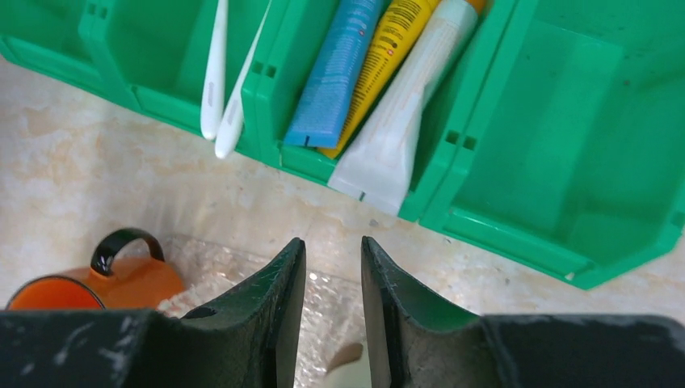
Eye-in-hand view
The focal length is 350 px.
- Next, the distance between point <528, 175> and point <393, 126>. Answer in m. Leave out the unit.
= 0.116
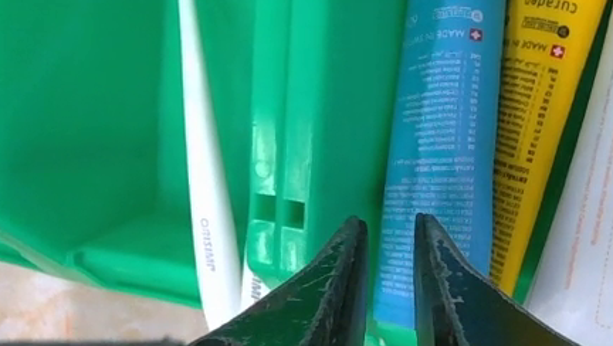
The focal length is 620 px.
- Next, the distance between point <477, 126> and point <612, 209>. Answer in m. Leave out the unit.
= 0.041
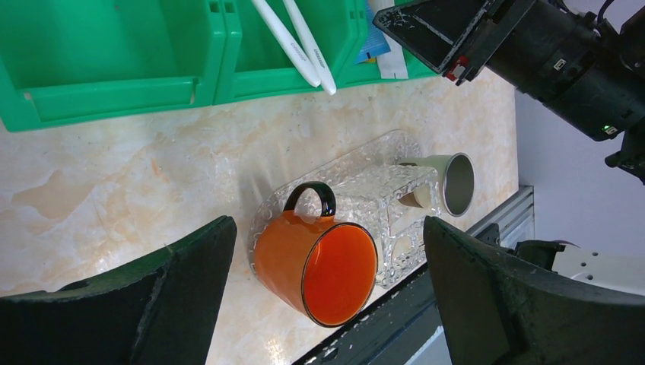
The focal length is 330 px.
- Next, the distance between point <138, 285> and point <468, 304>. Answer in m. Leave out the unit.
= 0.092
